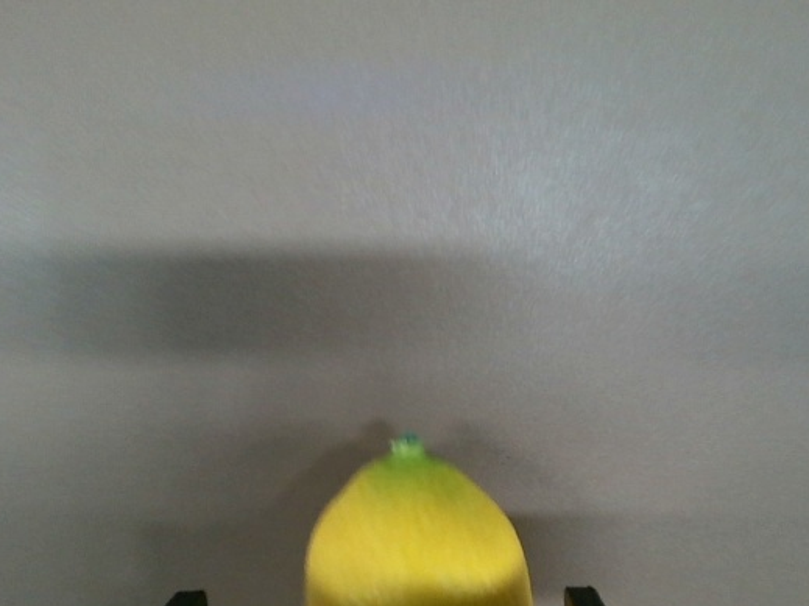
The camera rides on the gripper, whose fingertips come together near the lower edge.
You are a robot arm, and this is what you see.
<question>What lateral offset do the fingertips have to make up to be aligned with the lemon located at (418, 588) in m?</question>
<answer>right: 0.009 m</answer>
<question>Am I supposed to move up or down in my camera frame to point at the lemon located at (418, 588)?</question>
<answer>up</answer>
<question>Let me know the depth of the lemon located at (418, 588). [m]</question>
<answer>about 0.133 m</answer>
